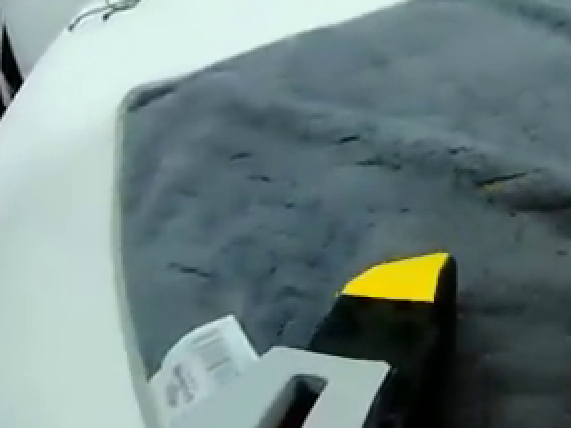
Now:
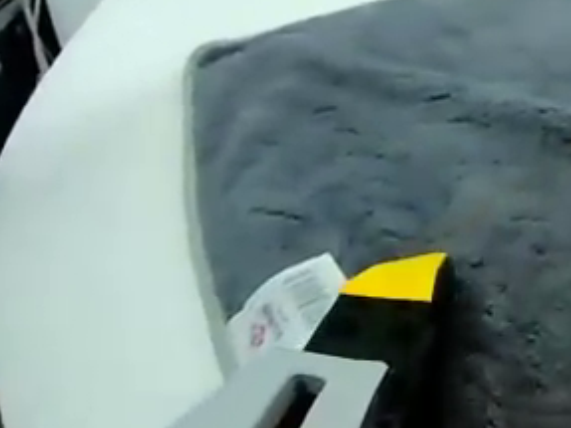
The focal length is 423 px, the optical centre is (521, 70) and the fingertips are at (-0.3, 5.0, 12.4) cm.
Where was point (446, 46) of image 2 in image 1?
[368, 79]
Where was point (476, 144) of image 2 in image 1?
[386, 189]
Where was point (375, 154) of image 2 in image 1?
[284, 203]
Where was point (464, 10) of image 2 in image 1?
[391, 37]
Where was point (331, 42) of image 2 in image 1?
[256, 80]
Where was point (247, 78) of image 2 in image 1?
[176, 120]
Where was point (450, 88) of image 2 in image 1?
[361, 129]
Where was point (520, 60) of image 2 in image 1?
[441, 91]
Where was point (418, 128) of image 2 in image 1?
[330, 172]
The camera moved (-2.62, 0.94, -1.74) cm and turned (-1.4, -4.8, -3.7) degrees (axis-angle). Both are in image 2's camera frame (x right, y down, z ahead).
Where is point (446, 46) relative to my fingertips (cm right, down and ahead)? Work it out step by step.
Match in image 1: (368, 79)
Lens distortion: too large to triangulate
Depth by eye: about 27.7 cm
Right of the camera = (x - centre x) * depth / focal length = (446 - 521) * 27.7 / 423 = -4.9 cm
Down from the camera = (y - centre y) * depth / focal length = (46 - 70) * 27.7 / 423 = -1.6 cm
From the fingertips = (right, down, depth) - fingertips = (-4.9, -1.6, 27.7) - (-0.3, 5.0, 12.4) = (-4.6, -6.6, 15.3) cm
Between the fingers? no
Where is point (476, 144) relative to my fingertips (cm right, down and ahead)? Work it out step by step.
Match in image 1: (386, 189)
Lens distortion: too large to triangulate
Depth by eye: about 19.2 cm
Right of the camera = (x - centre x) * depth / focal length = (476 - 521) * 19.2 / 423 = -2.0 cm
Down from the camera = (y - centre y) * depth / focal length = (144 - 70) * 19.2 / 423 = 3.4 cm
From the fingertips = (right, down, depth) - fingertips = (-2.0, 3.4, 19.2) - (-0.3, 5.0, 12.4) = (-1.7, -1.6, 6.8) cm
Between the fingers? no
